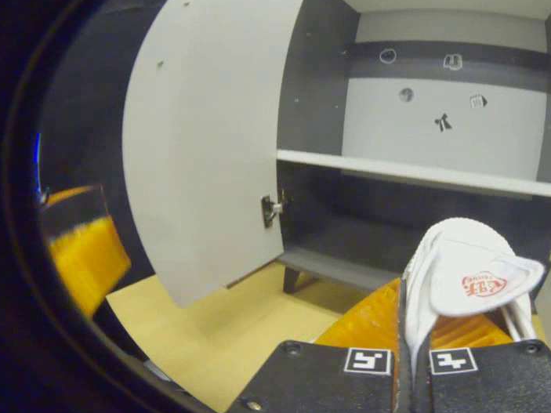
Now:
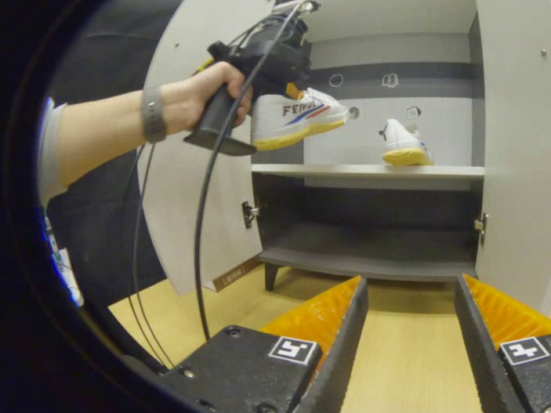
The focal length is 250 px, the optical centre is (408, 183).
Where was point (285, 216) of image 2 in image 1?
[313, 211]
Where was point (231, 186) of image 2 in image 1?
[250, 178]
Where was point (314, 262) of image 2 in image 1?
[346, 271]
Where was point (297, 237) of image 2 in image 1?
[326, 238]
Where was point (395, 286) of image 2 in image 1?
hidden
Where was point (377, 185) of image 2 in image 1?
[430, 184]
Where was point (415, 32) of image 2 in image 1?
[483, 11]
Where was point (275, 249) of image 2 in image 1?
[299, 251]
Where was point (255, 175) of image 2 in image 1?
[280, 164]
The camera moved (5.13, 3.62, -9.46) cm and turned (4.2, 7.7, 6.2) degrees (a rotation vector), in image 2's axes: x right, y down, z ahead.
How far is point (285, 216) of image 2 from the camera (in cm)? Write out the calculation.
Match in image 1: (313, 211)
Lens distortion: too large to triangulate
Estimated depth: about 58.5 cm
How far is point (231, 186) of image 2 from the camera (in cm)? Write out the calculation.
Match in image 1: (250, 178)
Lens distortion: too large to triangulate
Estimated depth: about 38.4 cm
